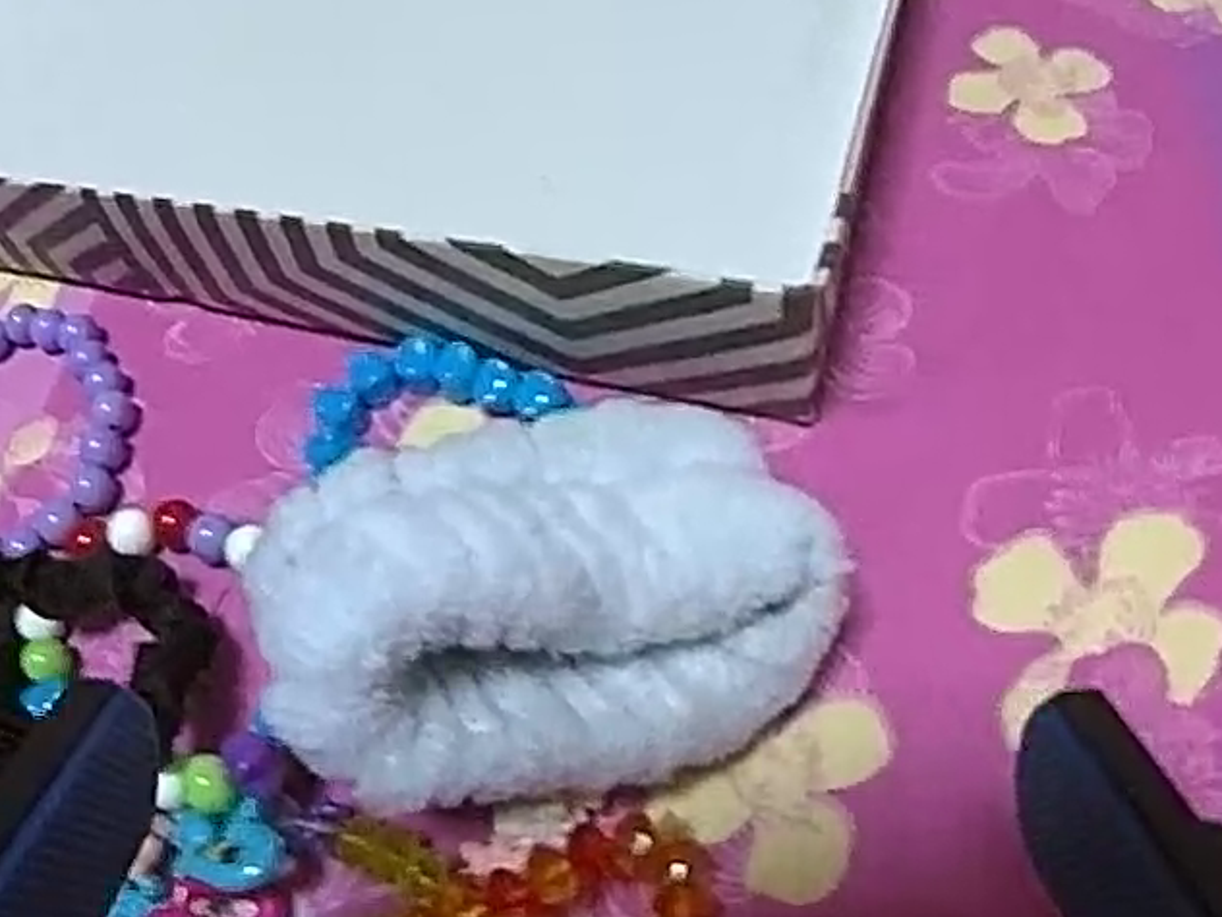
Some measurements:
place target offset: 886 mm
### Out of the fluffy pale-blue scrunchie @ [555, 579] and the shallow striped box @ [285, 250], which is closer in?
fluffy pale-blue scrunchie

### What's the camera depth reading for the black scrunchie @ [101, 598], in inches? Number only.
7.8

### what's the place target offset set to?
886 mm

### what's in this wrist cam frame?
A fluffy whitish scrunchie sits between two dark gripper fingers on a pink floral surface, with colorful beaded bracelets and a striped-sided box with a white interior or top nearby.

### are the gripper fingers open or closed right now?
They're open, spread wide apart.

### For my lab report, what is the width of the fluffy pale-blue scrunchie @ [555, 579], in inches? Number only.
2.2

